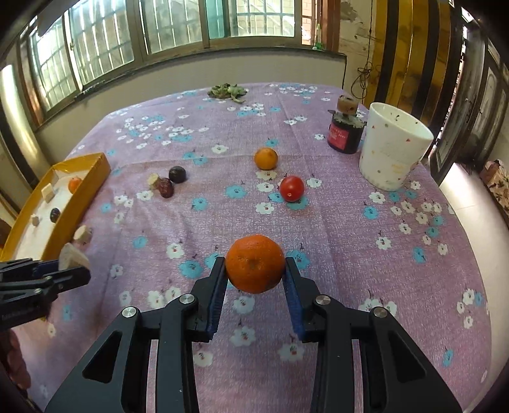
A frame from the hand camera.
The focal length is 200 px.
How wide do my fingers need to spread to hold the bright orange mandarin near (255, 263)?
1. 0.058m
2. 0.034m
2
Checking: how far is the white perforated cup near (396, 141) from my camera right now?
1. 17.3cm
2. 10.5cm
1
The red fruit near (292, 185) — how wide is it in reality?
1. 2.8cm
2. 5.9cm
1
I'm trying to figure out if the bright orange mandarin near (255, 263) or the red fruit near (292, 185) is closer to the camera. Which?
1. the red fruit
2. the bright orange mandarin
2
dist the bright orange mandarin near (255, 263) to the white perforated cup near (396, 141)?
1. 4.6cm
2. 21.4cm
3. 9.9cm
2
